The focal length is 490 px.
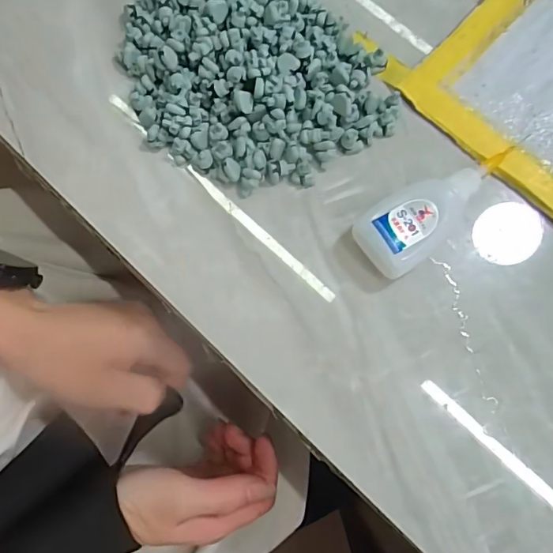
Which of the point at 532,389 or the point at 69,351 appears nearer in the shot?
the point at 532,389

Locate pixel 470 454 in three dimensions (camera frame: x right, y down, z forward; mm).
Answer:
(92, 84, 231)

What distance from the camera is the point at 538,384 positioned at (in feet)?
0.786

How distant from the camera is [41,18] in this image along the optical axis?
0.293 metres

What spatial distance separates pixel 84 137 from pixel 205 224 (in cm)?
8.8

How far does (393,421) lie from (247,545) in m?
0.208

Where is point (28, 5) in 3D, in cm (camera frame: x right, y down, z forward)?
(-15.0, -16.4, 29.4)

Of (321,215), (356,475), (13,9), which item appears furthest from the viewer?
(13,9)

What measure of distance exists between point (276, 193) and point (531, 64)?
0.544ft

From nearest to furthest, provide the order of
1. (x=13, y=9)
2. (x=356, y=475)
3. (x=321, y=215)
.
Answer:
(x=356, y=475), (x=321, y=215), (x=13, y=9)

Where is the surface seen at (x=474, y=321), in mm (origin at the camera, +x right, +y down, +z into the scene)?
(100, 23, 247)

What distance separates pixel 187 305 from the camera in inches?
9.79

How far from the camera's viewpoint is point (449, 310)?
0.247m

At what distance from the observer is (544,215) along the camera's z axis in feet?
0.842

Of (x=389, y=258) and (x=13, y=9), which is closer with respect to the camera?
(x=389, y=258)

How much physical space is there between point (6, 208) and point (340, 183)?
0.855 ft

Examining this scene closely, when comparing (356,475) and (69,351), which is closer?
(356,475)

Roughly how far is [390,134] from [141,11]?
160mm

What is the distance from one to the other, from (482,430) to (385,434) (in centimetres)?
4.7

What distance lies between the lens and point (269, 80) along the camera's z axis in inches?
10.23

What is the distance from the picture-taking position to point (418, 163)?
26.8 centimetres

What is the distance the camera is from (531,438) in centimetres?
23.4

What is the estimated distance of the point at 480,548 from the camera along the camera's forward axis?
0.222 metres
